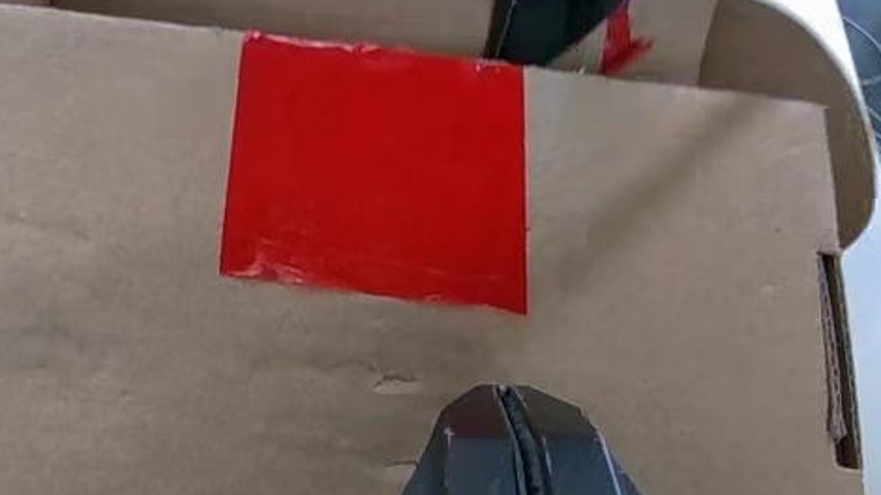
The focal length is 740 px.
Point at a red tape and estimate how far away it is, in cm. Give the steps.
Location: (377, 171)
Endpoints: (231, 156), (526, 189)
Span in the image = sqrt((526 - 231)^2 + (189 - 156)^2) = 297 px
Real span ≈ 4.6 cm
Distance from the camera = focal length * real span / span in the image = 740 * 4.6 / 297 = 11.5 cm
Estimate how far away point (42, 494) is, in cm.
9.4
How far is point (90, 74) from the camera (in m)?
0.115
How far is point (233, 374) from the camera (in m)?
0.103
